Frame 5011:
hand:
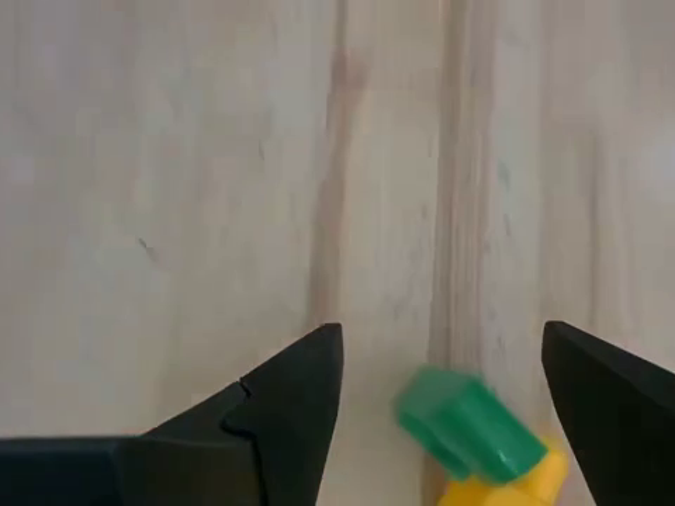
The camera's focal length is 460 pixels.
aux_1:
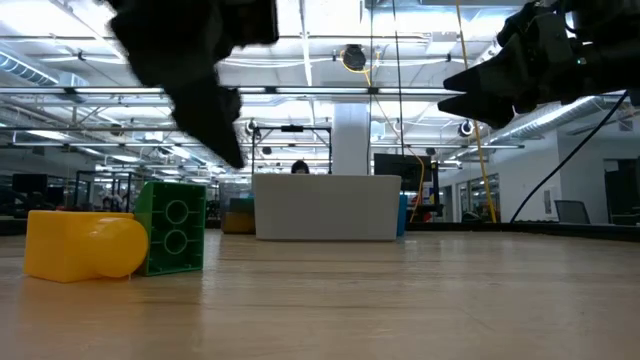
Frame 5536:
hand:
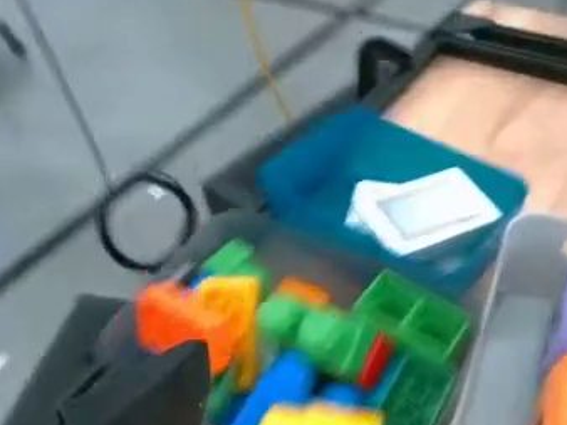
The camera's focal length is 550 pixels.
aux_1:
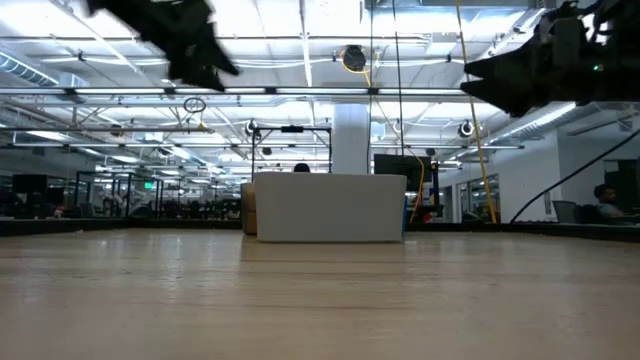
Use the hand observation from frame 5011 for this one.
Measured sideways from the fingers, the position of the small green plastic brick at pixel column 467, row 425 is 0.01 m right.
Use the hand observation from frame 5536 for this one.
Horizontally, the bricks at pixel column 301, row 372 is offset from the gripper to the left.
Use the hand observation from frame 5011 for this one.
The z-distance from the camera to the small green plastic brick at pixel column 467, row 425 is 0.13 m.
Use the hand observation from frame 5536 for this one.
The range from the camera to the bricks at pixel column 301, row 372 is 0.30 m.
